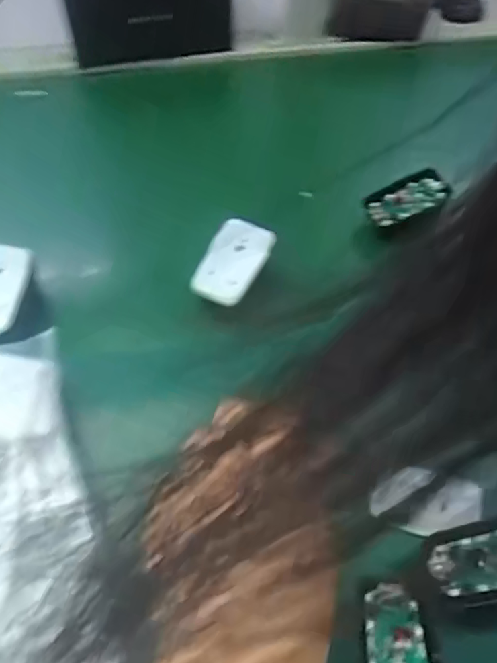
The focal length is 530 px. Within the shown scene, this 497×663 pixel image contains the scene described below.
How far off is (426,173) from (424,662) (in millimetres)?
397

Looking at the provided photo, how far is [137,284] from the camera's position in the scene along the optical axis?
0.704 metres

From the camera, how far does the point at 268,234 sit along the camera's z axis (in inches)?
16.91

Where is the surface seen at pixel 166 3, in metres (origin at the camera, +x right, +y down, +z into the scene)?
(-0.089, -0.345, 0.608)

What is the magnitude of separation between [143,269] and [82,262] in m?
0.079

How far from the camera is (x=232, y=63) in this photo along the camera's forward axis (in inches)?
26.23

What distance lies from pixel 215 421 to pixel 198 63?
1.835ft

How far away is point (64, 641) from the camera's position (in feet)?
0.878

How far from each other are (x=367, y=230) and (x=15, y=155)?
1.372ft

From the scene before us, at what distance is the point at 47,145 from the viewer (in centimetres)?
63.9

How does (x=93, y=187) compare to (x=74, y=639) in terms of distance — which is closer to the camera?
(x=74, y=639)

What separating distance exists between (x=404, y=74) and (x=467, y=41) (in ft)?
0.335

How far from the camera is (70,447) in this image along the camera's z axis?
12.69 inches

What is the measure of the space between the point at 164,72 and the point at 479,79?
1.223ft

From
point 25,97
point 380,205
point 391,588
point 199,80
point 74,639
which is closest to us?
point 74,639

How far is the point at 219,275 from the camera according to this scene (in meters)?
0.426

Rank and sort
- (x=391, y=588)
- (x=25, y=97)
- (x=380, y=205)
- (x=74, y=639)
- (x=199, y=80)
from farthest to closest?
(x=199, y=80) > (x=25, y=97) > (x=380, y=205) > (x=391, y=588) > (x=74, y=639)

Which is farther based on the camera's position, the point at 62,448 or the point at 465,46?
the point at 465,46

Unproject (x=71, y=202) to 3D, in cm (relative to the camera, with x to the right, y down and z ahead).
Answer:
(-21.9, -15.6, 67.3)

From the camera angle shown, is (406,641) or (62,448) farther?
(62,448)

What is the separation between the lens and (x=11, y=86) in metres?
0.605

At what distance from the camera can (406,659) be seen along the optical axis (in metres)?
0.266

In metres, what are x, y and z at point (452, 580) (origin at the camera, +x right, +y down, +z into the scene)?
(0.119, 0.146, 0.301)
